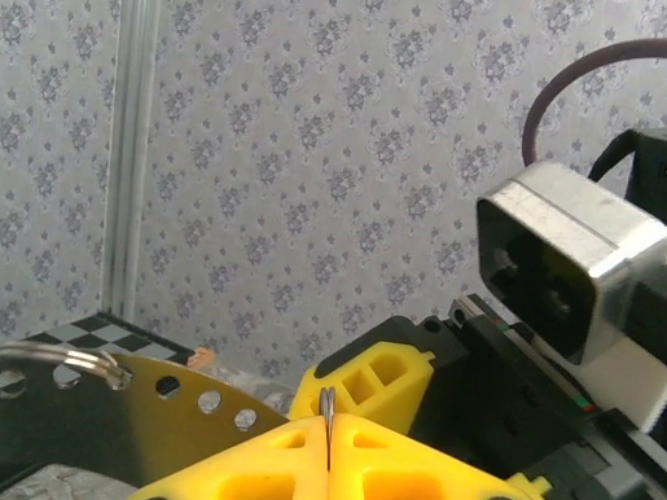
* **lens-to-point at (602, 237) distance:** 4.6 inches
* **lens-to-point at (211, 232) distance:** 32.4 inches
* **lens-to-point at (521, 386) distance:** 6.3 inches
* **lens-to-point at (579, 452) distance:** 5.5 inches
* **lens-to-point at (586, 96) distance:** 24.6 inches
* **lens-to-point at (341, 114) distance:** 28.4 inches
